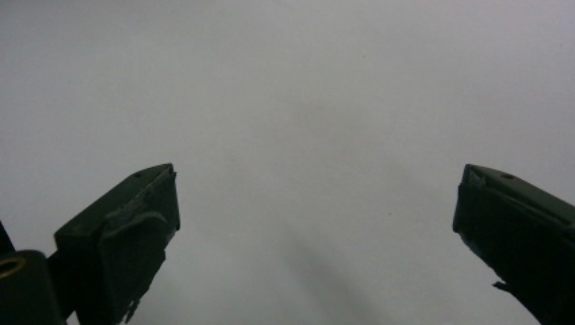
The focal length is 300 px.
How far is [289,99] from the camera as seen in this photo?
215 millimetres

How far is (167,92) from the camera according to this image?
0.213 meters

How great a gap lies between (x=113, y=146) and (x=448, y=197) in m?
0.213

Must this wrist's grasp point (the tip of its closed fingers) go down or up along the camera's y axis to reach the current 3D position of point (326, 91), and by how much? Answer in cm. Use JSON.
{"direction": "up", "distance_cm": 6.0}

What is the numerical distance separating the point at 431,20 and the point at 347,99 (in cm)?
13.7

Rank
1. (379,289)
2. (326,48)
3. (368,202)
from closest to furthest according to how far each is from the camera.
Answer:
(379,289), (368,202), (326,48)

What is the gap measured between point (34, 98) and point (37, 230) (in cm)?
10.2

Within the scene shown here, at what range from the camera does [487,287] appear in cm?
15.5

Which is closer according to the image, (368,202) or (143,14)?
(368,202)

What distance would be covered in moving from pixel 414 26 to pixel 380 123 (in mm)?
125

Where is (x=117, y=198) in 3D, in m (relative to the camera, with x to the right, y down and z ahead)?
(-0.041, 0.009, 0.071)

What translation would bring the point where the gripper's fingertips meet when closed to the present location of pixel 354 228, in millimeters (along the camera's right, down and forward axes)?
(30, 31, 56)

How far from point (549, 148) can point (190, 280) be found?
0.249m

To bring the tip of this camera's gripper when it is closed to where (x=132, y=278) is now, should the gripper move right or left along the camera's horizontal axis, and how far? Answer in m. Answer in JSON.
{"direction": "left", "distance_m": 0.046}

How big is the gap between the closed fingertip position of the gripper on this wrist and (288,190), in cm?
6.7

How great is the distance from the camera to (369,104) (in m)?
0.216

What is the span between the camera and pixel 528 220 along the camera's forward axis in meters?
0.063

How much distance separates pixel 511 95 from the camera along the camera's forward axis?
22.9 centimetres

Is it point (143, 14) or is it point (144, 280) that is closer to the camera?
point (144, 280)

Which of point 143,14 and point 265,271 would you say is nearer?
point 265,271

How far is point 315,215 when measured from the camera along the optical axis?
17.1 cm

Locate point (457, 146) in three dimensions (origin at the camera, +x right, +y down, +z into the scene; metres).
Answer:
(0.117, -0.010, 0.201)

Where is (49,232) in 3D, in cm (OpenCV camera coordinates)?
(-12.9, 3.8, 15.9)

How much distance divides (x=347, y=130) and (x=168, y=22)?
183 mm

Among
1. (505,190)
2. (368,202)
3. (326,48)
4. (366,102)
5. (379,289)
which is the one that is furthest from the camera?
(326,48)

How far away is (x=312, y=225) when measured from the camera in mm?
168

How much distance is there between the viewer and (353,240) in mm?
164
